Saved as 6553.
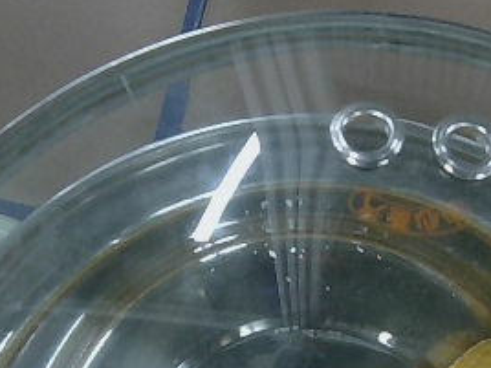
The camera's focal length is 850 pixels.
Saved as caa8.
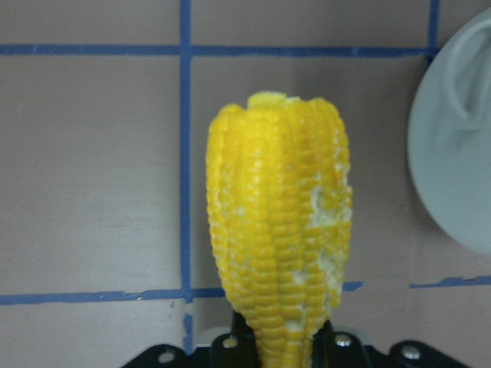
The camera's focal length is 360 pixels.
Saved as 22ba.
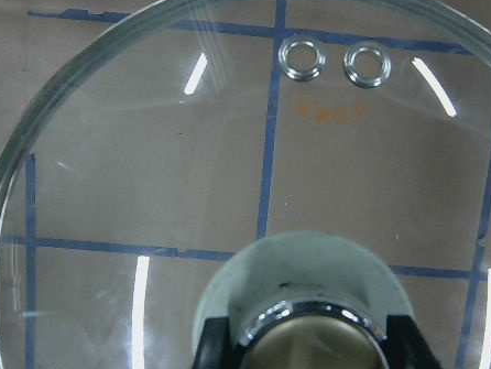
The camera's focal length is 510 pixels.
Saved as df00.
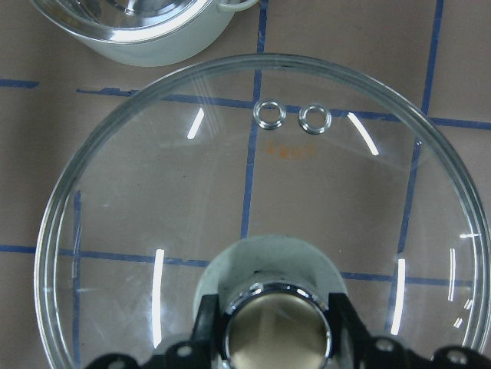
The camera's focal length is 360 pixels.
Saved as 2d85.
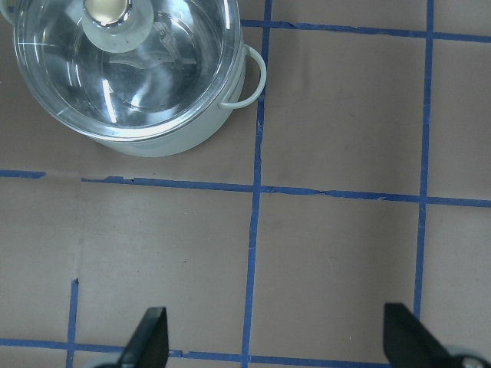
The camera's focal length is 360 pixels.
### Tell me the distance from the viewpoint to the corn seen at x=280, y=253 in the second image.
10.8 centimeters.

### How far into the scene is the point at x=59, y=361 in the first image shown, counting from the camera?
20.6 centimeters.

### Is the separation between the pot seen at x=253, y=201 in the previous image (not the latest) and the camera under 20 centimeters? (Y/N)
N.

